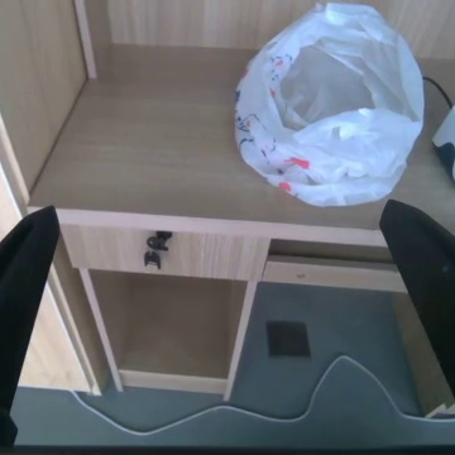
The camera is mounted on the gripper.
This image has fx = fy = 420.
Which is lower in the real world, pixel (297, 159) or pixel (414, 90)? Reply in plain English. The one that's lower is pixel (297, 159).
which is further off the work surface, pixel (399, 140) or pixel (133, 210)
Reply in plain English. The one that's higher is pixel (399, 140).
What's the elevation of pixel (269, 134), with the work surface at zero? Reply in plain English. Relative to the work surface, the height of pixel (269, 134) is 7.4 centimeters.
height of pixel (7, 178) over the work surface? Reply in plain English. Relative to the work surface, the height of pixel (7, 178) is 4.2 centimeters.
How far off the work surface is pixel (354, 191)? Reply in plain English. Relative to the work surface, the height of pixel (354, 191) is 3.0 centimeters.
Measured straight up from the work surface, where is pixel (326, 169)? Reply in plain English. Measured up from the work surface, pixel (326, 169) is at 6.2 centimeters.
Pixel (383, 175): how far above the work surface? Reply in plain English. Relative to the work surface, the height of pixel (383, 175) is 4.9 centimeters.
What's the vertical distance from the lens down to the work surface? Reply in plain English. The lens's height over the work surface is 39.7 centimeters.
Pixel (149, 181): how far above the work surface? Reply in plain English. Pixel (149, 181) is 0.0 centimeters above the work surface.
